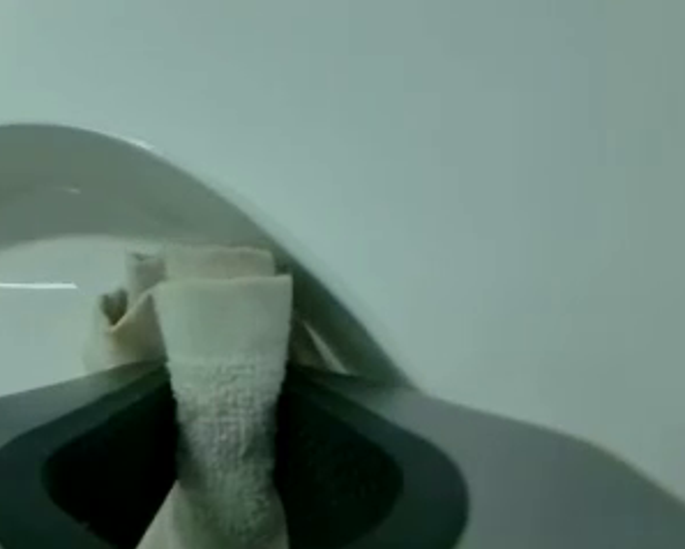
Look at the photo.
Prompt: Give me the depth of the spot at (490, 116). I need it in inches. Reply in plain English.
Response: The range from the camera to the spot at (490, 116) is 9.3 inches.

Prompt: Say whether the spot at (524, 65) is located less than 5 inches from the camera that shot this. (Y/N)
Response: N

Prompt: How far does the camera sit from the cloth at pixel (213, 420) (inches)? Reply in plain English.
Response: The distance from the camera to the cloth at pixel (213, 420) is 3.8 inches.

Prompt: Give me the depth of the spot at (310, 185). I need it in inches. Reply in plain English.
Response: The camera is separated from the spot at (310, 185) by 8.2 inches.

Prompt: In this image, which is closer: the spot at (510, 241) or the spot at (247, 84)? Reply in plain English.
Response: Of the spot at (510, 241) and the spot at (247, 84), nearest the camera position is the spot at (247, 84).

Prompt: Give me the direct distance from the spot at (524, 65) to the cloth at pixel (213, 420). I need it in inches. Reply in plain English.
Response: The vector from the spot at (524, 65) to the cloth at pixel (213, 420) has a length of 12.0 inches.

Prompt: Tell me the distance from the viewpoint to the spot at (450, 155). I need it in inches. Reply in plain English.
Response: The spot at (450, 155) has a depth from the camera of 9.0 inches.

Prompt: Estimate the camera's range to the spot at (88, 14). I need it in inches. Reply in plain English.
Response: The camera depth at the spot at (88, 14) is 6.4 inches.

